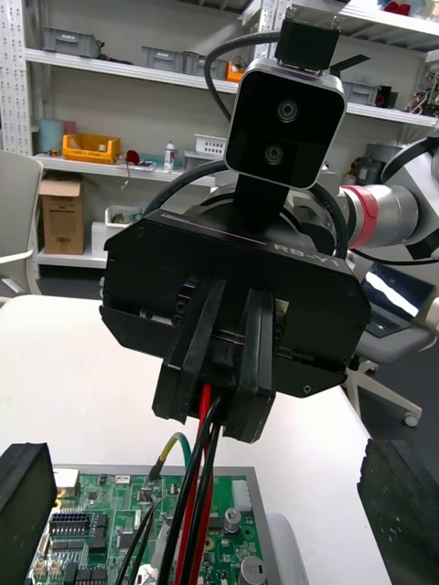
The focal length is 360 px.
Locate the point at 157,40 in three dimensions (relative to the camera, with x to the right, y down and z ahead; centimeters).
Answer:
(-39.2, -167.9, 237.5)

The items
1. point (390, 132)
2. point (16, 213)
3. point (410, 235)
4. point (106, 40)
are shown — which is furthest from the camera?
point (390, 132)

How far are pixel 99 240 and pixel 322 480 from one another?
7.414 ft

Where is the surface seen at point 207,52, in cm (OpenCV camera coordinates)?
(-6.3, -164.4, 244.3)

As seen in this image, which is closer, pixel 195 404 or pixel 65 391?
pixel 195 404

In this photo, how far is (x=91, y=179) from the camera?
255.5 cm

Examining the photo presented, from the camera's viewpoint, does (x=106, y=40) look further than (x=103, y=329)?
Yes

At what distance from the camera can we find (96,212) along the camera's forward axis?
8.735 feet

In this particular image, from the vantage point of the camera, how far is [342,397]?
0.694 meters

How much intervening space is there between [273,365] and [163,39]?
286.5 centimetres

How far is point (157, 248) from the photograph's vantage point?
150mm

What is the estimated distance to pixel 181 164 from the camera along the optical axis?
2.594 meters

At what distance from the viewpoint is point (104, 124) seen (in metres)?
2.531

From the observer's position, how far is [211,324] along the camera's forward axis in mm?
118

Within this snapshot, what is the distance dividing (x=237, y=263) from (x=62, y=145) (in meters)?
2.536

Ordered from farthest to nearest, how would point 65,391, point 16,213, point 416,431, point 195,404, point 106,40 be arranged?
point 106,40 → point 416,431 → point 16,213 → point 65,391 → point 195,404

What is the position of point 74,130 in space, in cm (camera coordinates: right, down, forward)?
(-98.0, -111.5, 246.2)

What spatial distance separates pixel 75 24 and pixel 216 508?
113.78 inches

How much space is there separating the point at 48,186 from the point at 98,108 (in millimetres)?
716

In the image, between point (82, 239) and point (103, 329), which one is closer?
point (103, 329)

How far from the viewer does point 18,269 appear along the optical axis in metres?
1.234

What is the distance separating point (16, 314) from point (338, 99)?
32.33 inches

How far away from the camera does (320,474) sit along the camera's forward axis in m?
0.519
